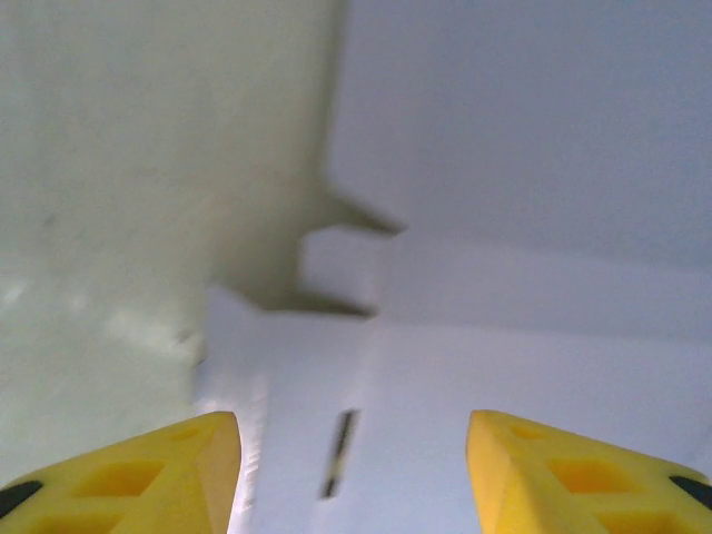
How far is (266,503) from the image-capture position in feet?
0.672

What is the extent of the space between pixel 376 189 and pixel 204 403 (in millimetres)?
114

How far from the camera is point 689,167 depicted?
202 millimetres

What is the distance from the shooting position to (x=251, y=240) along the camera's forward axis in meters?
0.166

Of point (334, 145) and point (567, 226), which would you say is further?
point (567, 226)

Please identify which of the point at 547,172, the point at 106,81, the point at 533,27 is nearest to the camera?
the point at 106,81

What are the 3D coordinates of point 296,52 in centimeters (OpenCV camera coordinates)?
(-1.8, -7.4, 14.8)

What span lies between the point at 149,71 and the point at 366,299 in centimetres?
11.5

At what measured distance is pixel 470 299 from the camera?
7.73 inches

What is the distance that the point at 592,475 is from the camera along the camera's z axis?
0.239 ft

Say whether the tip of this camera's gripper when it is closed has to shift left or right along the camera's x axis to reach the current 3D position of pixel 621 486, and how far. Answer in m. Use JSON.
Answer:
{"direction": "right", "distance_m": 0.042}

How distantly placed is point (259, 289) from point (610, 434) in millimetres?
198

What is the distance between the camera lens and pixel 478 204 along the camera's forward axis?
18.3 centimetres

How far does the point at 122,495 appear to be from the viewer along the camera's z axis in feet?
0.196

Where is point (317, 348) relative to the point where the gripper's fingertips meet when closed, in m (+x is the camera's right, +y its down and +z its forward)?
(-0.014, -0.002, 0.089)

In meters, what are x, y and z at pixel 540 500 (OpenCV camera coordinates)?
(0.026, 0.032, 0.060)

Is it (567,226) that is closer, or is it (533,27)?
(533,27)

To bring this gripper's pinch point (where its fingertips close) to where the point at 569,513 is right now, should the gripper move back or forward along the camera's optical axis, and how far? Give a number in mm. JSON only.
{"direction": "back", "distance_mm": 38}

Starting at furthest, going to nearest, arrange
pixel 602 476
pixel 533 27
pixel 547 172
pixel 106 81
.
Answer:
pixel 547 172 > pixel 533 27 > pixel 106 81 > pixel 602 476

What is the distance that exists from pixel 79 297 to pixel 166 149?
0.063 m

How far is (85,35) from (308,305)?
0.118 metres

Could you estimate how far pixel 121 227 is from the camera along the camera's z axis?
0.154 meters

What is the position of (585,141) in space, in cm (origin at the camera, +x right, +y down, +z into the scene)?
(10.1, -5.4, 18.5)

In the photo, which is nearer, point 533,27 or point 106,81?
point 106,81

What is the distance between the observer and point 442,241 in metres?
0.185

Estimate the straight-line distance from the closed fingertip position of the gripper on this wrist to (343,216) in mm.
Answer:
96

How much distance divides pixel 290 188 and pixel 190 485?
11.5cm
